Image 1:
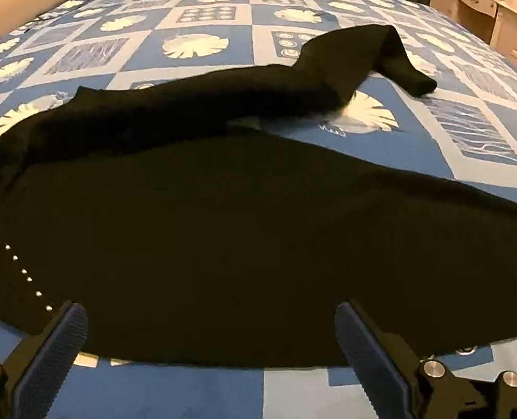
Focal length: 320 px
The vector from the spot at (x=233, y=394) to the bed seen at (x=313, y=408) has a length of 0.048 meters.
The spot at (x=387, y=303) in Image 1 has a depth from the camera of 0.204 meters.
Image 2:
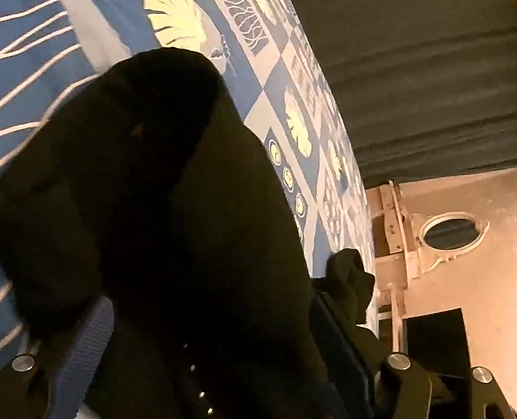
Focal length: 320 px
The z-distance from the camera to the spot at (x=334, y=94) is 2.950 meters.
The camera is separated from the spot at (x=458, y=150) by 3.014 meters.
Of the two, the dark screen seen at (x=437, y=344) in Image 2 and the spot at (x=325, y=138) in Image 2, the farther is the dark screen seen at (x=437, y=344) in Image 2.
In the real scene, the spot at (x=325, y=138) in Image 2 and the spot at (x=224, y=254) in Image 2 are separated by 0.704 meters, point to point.
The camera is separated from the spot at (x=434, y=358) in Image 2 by 1.798 meters.
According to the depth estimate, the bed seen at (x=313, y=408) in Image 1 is 0.156 meters from the camera.
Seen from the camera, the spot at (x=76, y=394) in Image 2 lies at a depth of 0.063 meters.
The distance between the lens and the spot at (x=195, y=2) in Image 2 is 0.276 meters.
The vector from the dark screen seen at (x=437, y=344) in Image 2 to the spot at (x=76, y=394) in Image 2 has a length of 2.445 meters.
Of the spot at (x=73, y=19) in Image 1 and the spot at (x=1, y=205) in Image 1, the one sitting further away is the spot at (x=73, y=19) in Image 1.
